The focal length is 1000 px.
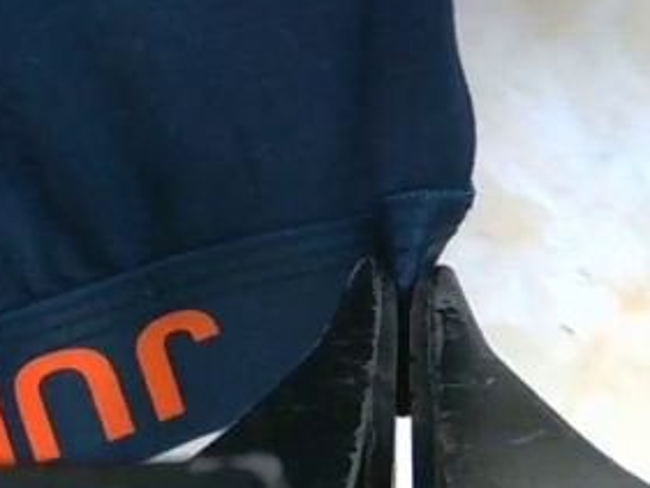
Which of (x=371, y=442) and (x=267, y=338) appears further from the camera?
(x=267, y=338)

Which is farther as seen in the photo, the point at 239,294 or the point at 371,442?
the point at 239,294

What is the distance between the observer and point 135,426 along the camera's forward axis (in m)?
0.185

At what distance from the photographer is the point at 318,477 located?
2.97 inches

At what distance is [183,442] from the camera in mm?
185

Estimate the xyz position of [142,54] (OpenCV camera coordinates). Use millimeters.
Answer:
(-31, -32, 170)

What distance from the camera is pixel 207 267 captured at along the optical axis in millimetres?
177

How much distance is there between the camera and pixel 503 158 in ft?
0.573

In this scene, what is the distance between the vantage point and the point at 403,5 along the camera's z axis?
0.553ft

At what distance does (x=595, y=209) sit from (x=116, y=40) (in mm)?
88

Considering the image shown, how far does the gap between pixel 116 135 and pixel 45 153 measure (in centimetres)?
1.3

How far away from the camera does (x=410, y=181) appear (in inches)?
6.83

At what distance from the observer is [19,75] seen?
17.1 cm

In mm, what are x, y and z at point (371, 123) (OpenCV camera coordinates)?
(8, -21, 173)

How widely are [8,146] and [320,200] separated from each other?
0.054 metres

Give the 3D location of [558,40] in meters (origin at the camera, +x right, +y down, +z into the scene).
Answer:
(0.041, -0.036, 0.171)

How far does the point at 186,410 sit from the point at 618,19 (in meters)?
0.103

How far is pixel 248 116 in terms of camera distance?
0.565ft

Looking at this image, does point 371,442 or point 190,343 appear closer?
point 371,442
